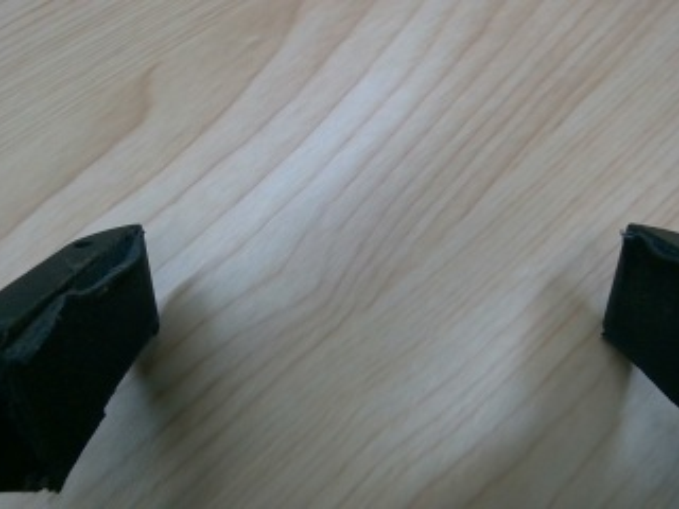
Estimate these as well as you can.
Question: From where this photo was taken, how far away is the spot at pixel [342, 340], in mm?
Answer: Roughly 94 millimetres.

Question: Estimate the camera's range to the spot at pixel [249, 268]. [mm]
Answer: It's about 100 millimetres away.

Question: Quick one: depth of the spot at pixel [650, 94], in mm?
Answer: Estimated at 117 millimetres.

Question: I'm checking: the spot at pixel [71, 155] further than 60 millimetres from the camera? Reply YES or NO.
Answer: YES

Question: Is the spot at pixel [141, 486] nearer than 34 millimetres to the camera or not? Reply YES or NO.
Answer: NO

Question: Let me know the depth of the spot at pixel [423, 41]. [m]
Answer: I'd say 0.125 metres.

